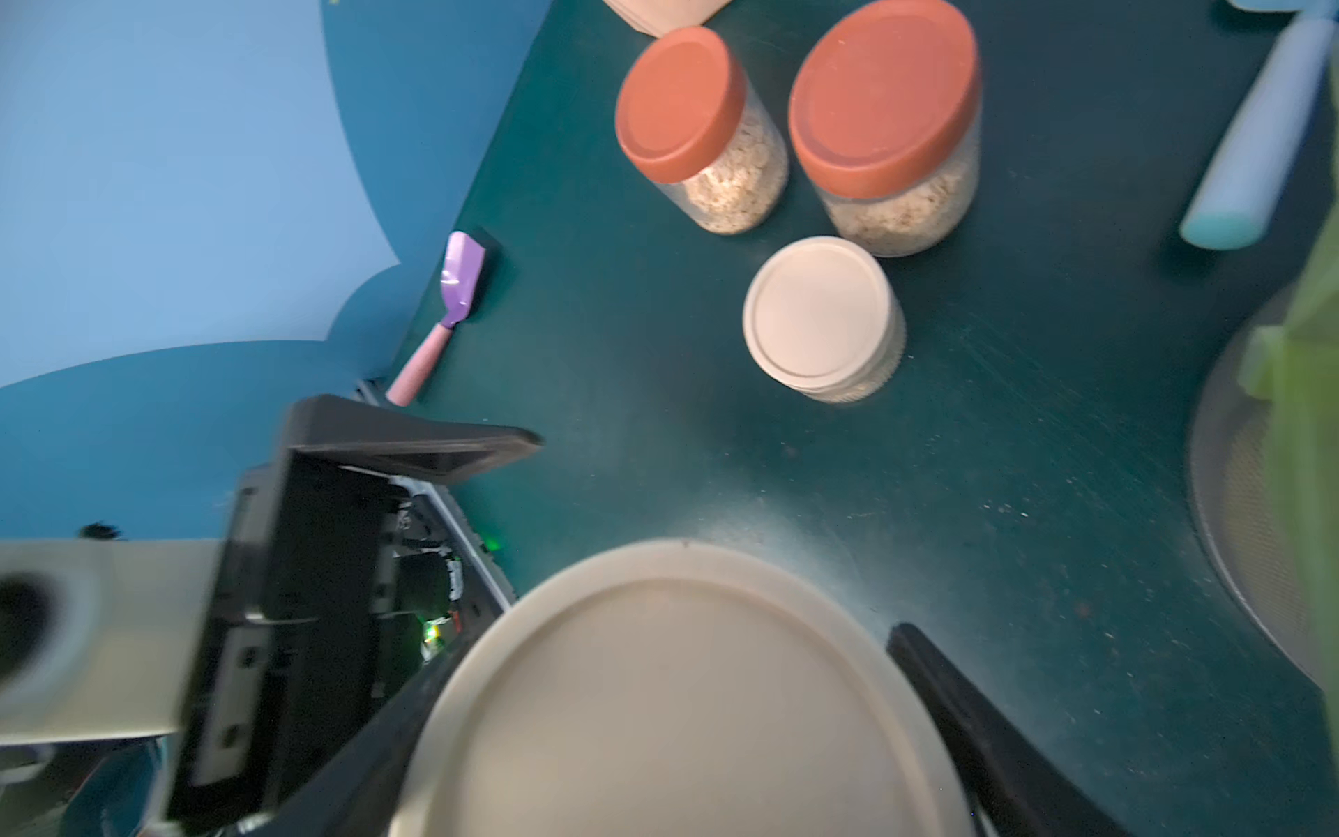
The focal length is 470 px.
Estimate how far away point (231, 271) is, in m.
0.508
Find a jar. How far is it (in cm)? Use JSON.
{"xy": [699, 137], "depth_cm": 26.8}
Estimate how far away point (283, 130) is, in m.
0.473
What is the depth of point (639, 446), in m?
0.395
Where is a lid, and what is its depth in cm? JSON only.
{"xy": [886, 94], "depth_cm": 21.3}
